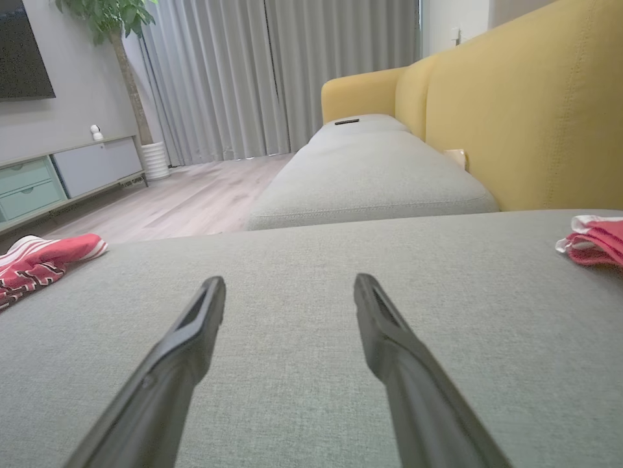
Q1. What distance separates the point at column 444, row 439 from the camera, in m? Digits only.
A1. 0.056

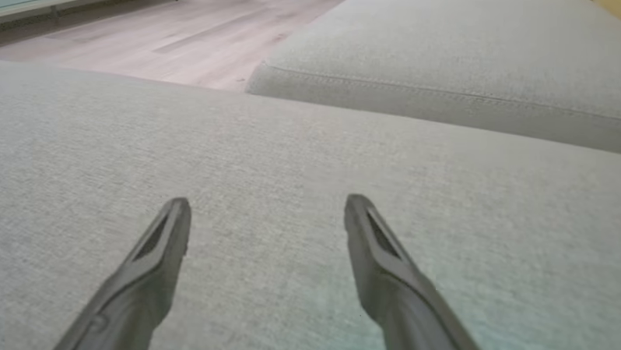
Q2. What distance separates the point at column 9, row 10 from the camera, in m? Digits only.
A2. 1.733

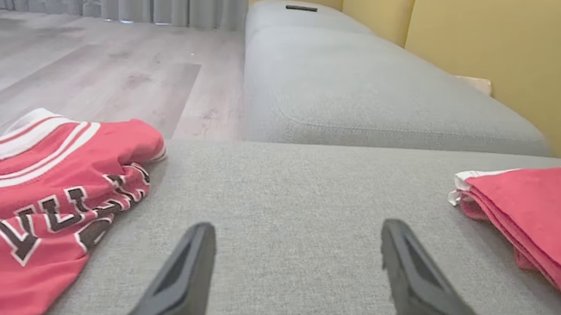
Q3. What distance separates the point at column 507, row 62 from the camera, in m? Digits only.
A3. 1.052

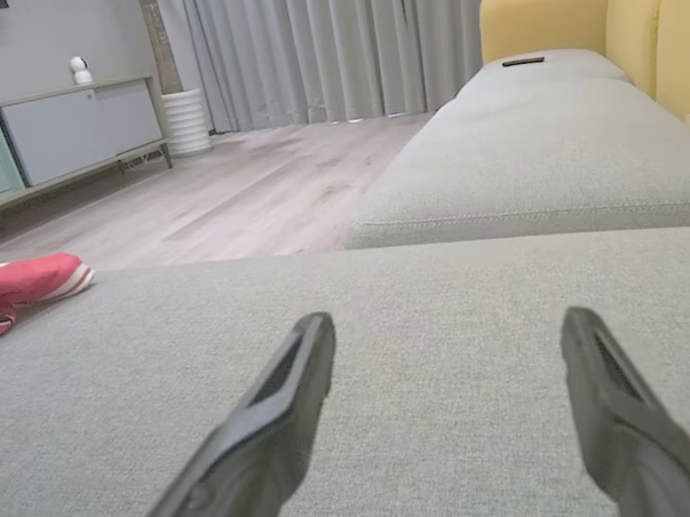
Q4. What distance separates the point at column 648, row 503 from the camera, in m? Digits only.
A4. 0.065

